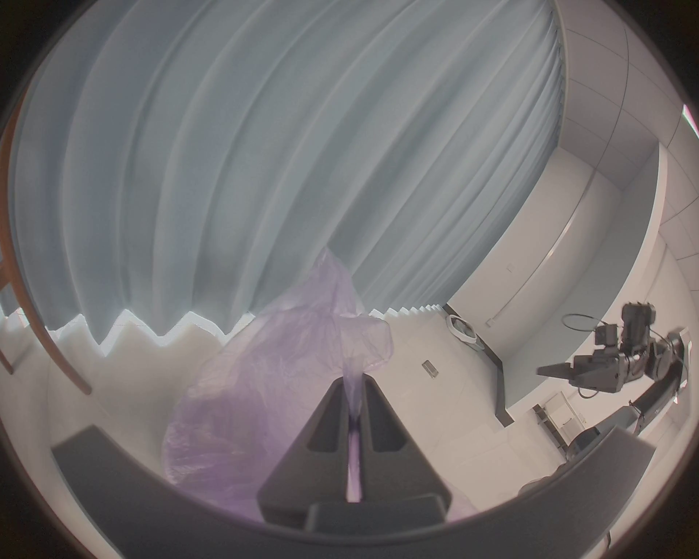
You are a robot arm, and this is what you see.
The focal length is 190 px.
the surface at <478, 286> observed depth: 191.7 cm
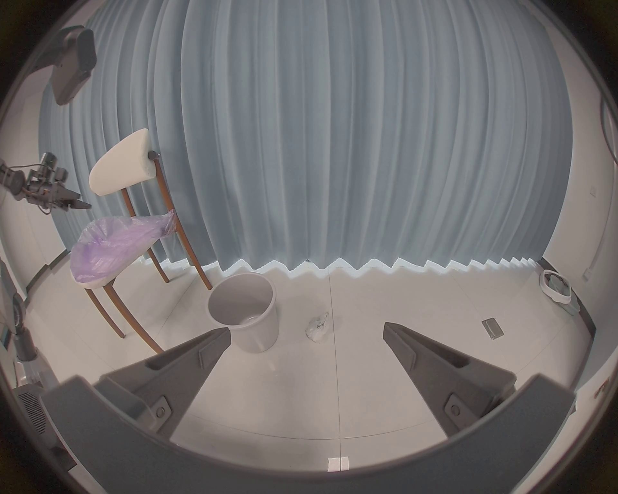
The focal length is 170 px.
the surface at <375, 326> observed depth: 58.5 cm
